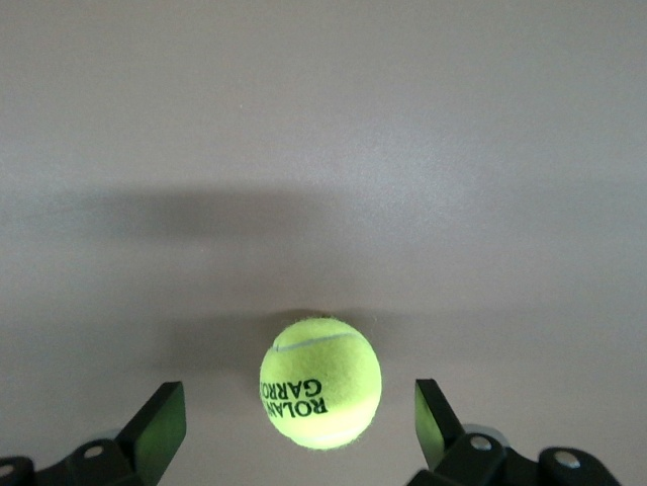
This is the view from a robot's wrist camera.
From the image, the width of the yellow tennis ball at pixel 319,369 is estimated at 6.3 centimetres.
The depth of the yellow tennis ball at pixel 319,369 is 19.3 centimetres.
